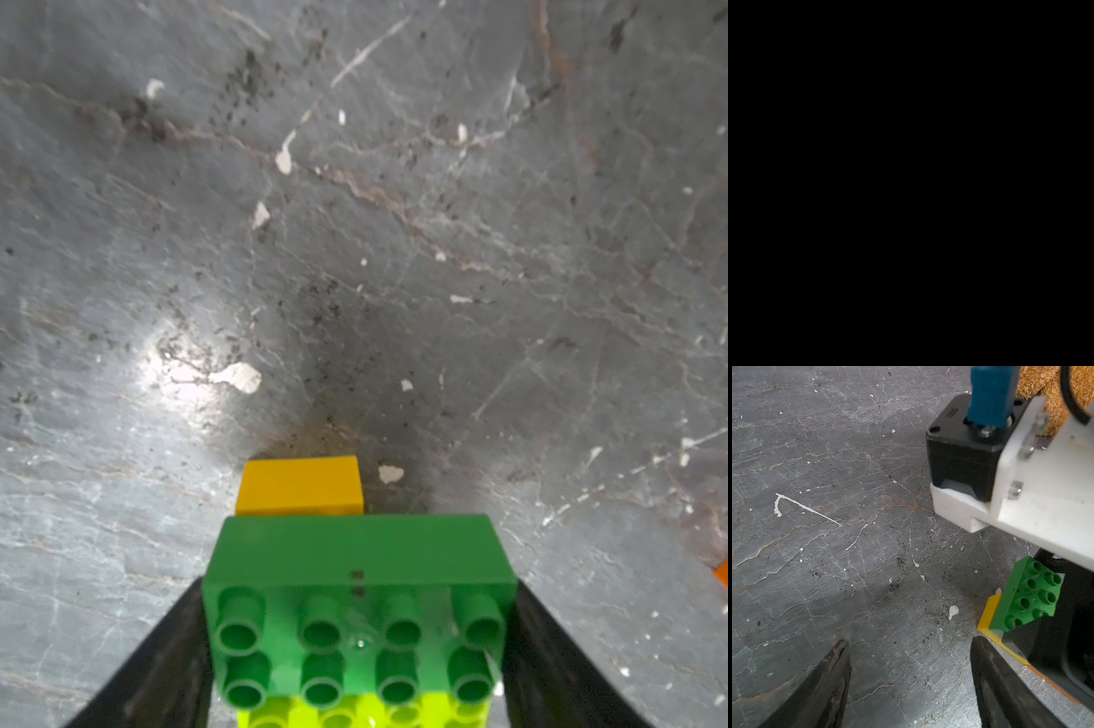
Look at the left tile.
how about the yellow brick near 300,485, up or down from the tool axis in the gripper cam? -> up
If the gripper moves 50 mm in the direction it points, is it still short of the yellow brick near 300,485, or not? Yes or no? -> No
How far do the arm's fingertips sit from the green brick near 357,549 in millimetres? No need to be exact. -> 10
